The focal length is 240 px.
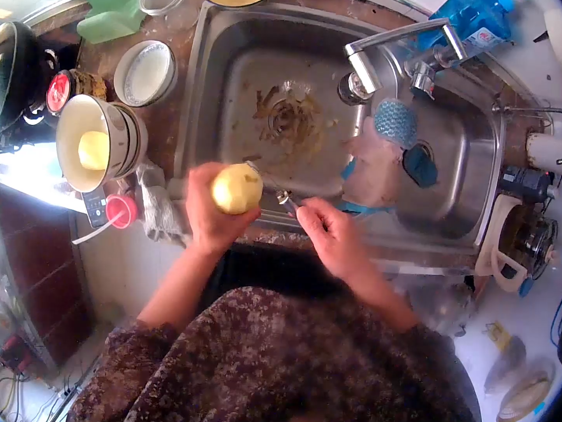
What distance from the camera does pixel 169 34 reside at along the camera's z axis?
339 millimetres

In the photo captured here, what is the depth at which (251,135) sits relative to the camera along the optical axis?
0.58 m

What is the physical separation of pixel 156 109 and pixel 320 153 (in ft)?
1.31

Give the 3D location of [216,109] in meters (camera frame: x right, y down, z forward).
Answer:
(-0.152, -0.244, 0.524)

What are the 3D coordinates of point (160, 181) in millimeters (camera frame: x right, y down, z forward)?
(-212, -50, 385)

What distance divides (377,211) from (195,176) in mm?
344

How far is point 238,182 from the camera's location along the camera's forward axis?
267 millimetres

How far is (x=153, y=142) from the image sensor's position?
39.5cm

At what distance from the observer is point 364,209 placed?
1.502 ft

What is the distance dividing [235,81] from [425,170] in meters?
0.57

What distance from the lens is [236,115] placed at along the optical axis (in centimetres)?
54.7

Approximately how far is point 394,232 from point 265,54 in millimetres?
500

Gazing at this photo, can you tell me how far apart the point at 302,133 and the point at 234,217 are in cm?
36.9

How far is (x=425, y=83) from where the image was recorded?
0.31m

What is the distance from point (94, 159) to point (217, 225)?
23.1 centimetres

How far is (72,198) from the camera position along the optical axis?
16.76 inches

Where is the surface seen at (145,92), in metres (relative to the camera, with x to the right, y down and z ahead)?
(-0.226, -0.200, 0.323)

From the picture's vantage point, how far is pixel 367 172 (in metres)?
0.47
